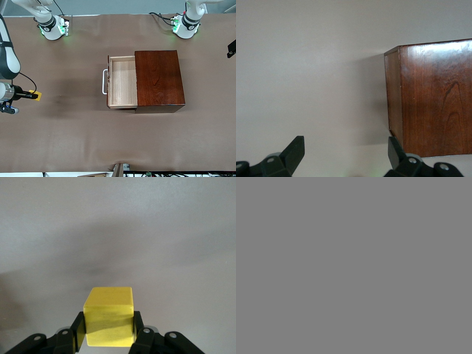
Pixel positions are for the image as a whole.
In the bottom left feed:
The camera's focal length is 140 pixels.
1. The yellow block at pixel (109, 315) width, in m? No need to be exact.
roughly 0.05 metres
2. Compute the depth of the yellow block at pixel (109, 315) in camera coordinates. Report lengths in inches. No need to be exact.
Approximately 6 inches.
